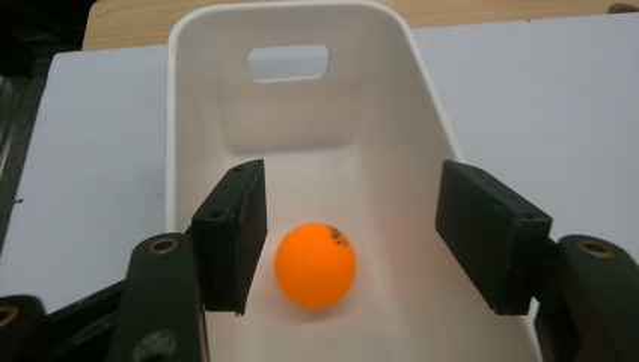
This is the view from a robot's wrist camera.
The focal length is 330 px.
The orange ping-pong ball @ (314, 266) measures 4 cm across.
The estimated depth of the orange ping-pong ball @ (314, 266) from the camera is 16 cm.
